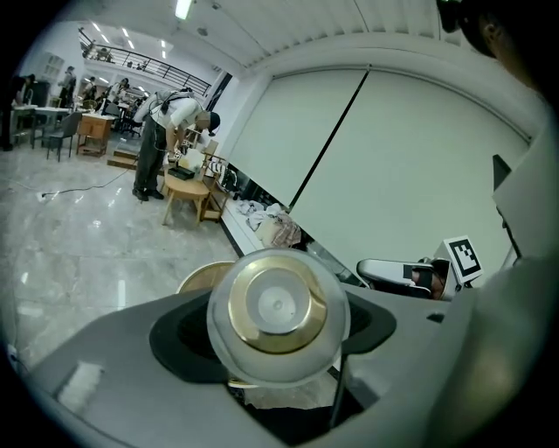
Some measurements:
Could you figure out which of the point at (398,253) and the container located at (277,315) is farther away?
A) the point at (398,253)
B) the container located at (277,315)
A)

Could you figure out which of the point at (257,231) and the point at (251,154) is farther away?
A) the point at (251,154)
B) the point at (257,231)
A)

Could you figure out which of the point at (182,198) and the point at (196,206) is farther away?
A) the point at (182,198)
B) the point at (196,206)
B)

